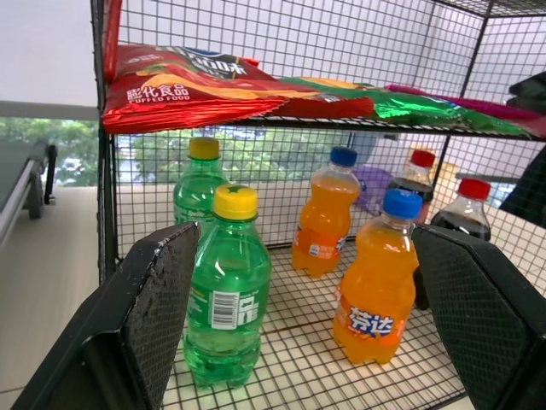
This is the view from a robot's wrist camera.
**Question:** How far off is the point at 347,225 from whoever took this picture?
**Answer:** around 37.8 cm

**Question:** what's the real distance the point at 451,228 to the point at 347,225
**Answer:** around 10.5 cm

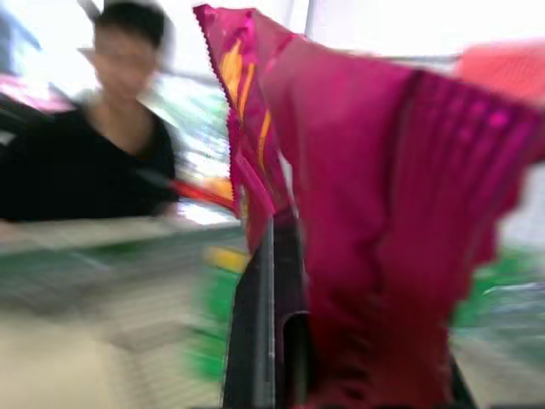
**Question:** How far off is the point at 131,107 from whoever took this picture?
**Answer:** around 79.9 cm

**Question:** what's the real distance the point at 97,56 to the point at 131,107
**Answer:** around 12.6 cm

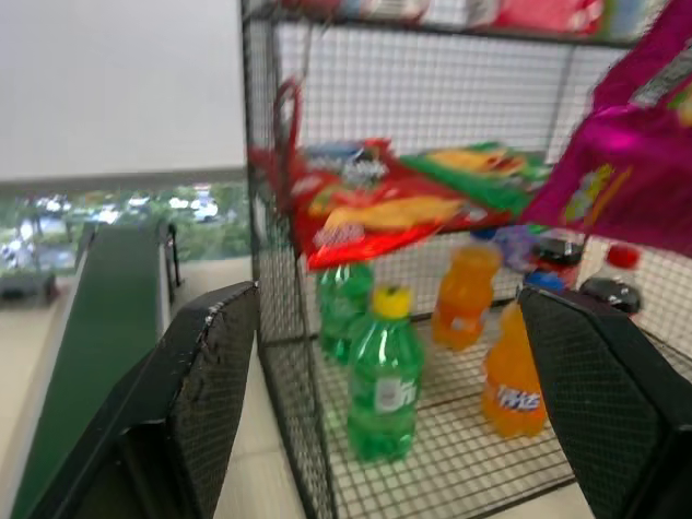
**Question:** How far off is the point at 418,384 from whoever took this picture?
**Answer:** around 33.3 cm

**Question:** what's the real distance the point at 59,386 to the point at 478,195
**Answer:** around 35.3 cm

